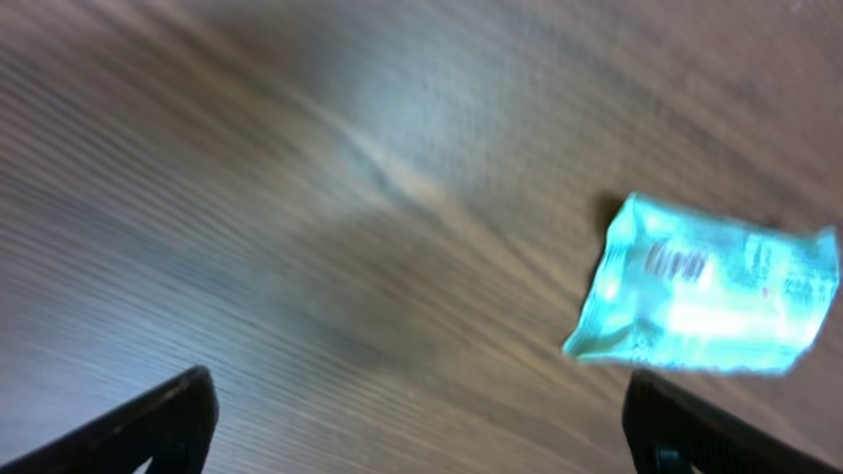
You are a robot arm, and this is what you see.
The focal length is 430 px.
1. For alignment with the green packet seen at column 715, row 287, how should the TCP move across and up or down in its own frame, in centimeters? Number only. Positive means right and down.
[15.1, 4.2]
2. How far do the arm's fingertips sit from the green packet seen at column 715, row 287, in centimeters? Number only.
19.4
